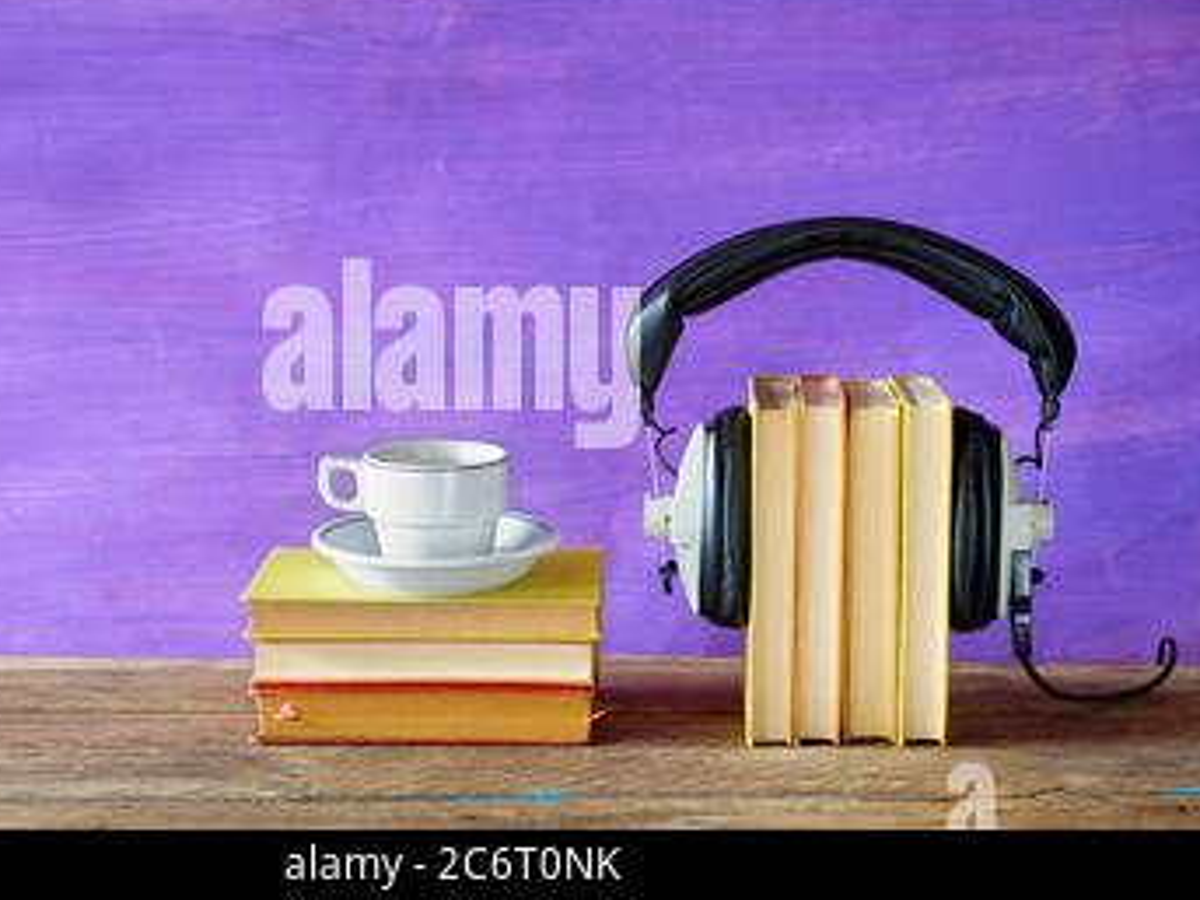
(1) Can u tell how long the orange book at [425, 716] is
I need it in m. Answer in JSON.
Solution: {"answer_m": 0.17}
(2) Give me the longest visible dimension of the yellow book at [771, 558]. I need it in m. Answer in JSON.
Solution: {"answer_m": 0.18}
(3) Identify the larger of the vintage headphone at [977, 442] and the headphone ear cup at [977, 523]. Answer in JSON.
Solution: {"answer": "vintage headphone"}
